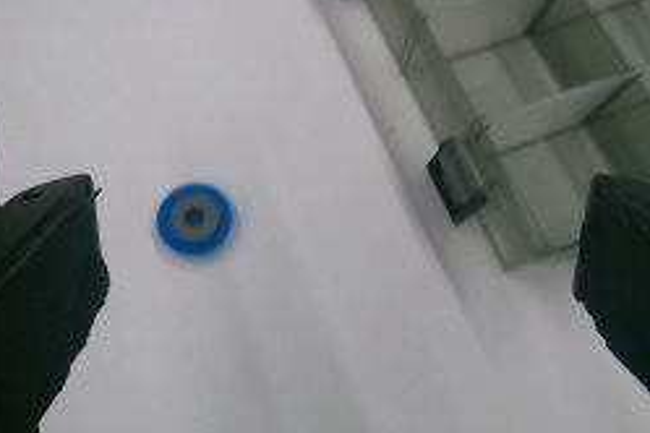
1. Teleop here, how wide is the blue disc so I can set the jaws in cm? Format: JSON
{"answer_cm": 2.8}
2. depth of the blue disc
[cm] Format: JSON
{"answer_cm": 21.9}
